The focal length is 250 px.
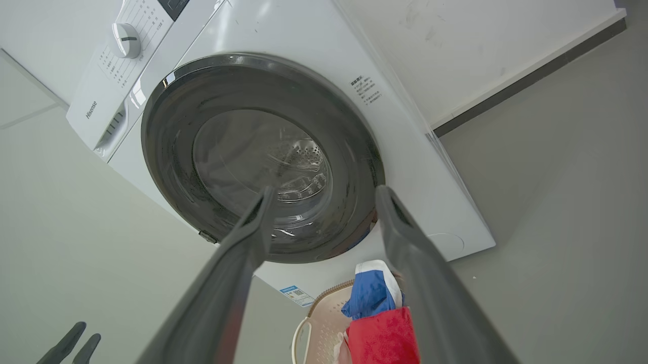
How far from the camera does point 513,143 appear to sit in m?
0.758

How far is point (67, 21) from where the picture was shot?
950 mm

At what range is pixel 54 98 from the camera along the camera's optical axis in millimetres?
1175

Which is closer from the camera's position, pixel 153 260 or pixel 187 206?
pixel 187 206

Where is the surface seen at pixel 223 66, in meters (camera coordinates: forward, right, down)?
(0.353, -0.139, -0.161)

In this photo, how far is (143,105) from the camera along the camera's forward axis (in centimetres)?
47.4

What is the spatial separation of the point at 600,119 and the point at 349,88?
712mm

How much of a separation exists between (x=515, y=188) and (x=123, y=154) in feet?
3.158

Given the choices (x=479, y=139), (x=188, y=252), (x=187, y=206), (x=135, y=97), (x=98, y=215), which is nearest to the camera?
(x=135, y=97)

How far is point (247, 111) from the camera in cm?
45.0

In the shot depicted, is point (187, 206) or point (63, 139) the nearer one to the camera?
point (187, 206)

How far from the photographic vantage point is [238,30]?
1.211 feet

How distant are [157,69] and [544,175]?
0.891m

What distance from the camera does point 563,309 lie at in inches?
16.73

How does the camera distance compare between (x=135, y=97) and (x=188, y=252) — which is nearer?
(x=135, y=97)

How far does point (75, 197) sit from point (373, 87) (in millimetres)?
1368

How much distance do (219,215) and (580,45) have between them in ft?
4.071

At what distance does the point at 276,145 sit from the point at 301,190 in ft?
0.415

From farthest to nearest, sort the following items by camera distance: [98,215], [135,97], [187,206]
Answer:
[98,215]
[187,206]
[135,97]

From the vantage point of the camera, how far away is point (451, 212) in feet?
1.692

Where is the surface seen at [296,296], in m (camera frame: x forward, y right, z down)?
(0.801, -0.077, 0.372)

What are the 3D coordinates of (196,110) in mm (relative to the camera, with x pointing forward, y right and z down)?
(432, -214, -119)

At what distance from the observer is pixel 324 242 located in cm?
56.1
